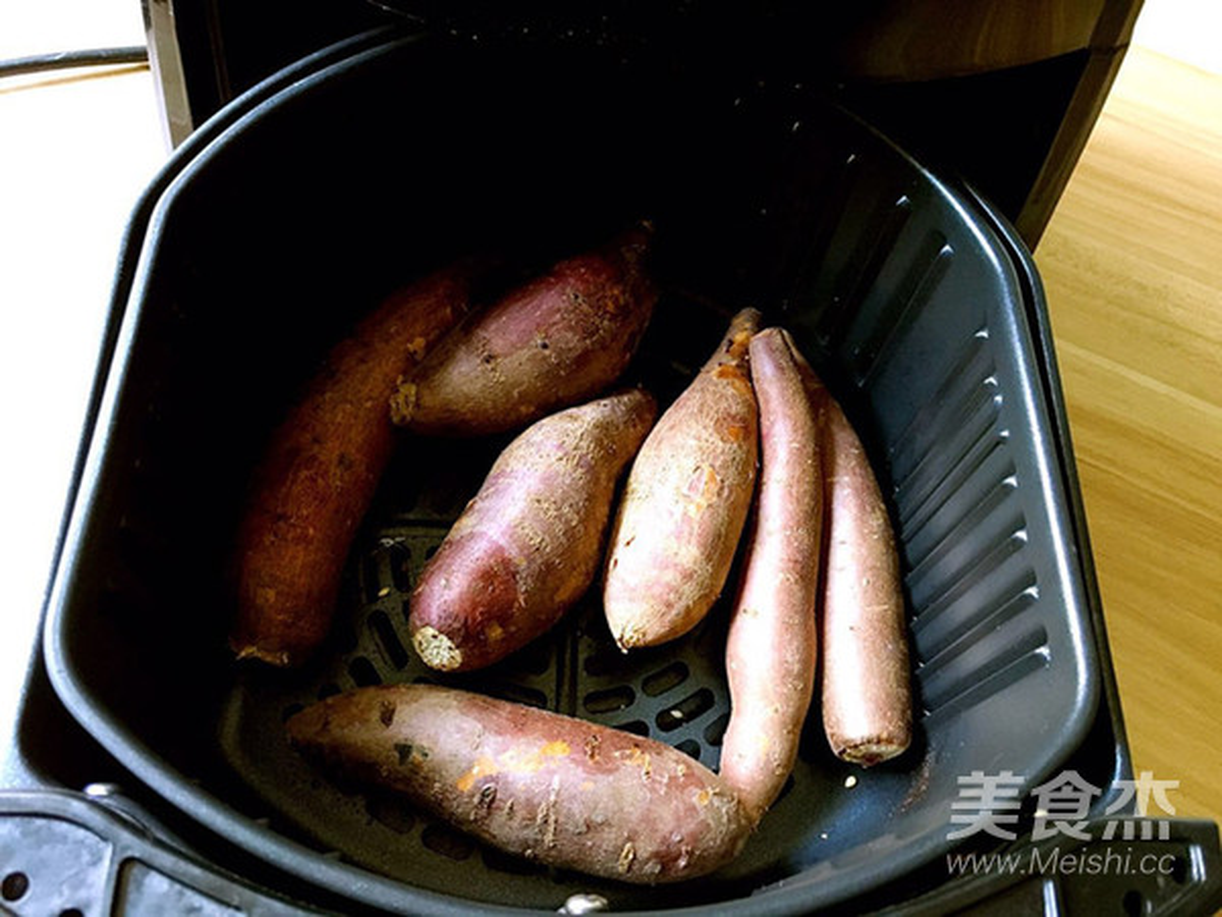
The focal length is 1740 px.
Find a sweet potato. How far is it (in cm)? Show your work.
Location: (774, 585)
Endpoints: (758, 814), (791, 341)
Span in pixels = √((791 − 758)² + (814 − 341)²) = 474 px
Real span ≈ 15.0 cm
Distance from the camera = focal length × real span ÷ span in pixels = 1740 × 15.0 ÷ 474 = 55.1 cm
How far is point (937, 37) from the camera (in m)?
0.517
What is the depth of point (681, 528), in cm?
54.8
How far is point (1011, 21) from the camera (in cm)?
51.4
